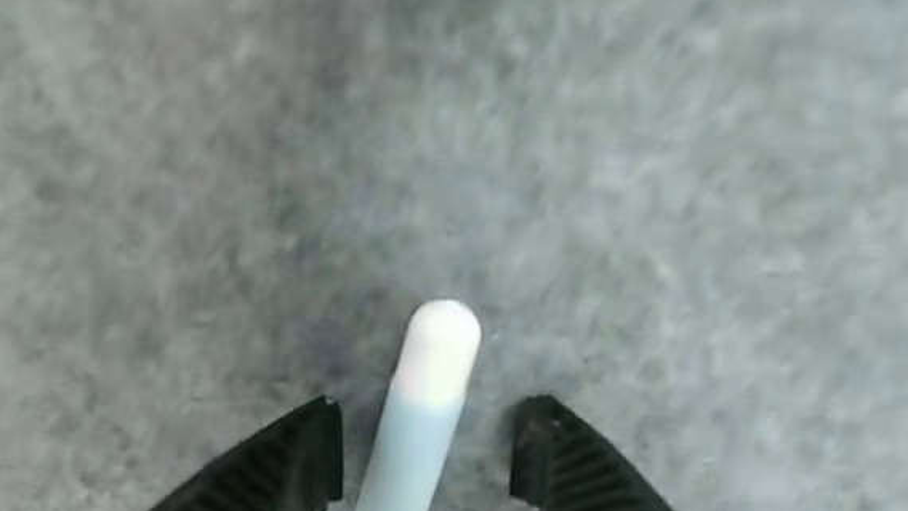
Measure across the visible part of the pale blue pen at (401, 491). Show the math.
Real span ~ 1.4 cm
Edge pixels: (364, 482), (431, 499)
Span in the image = sqrt((431 - 364)**2 + (499 - 482)**2) = 69 px
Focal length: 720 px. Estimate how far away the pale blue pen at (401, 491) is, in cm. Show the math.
Depth = focal length * real span / span in the image = 720 * 1.4 / 69 = 14.6 cm
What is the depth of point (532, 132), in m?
0.119
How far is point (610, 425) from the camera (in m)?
0.144
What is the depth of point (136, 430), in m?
0.158
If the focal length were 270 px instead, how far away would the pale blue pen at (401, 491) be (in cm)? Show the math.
Depth = focal length * real span / span in the image = 270 * 1.4 / 69 = 5.5 cm
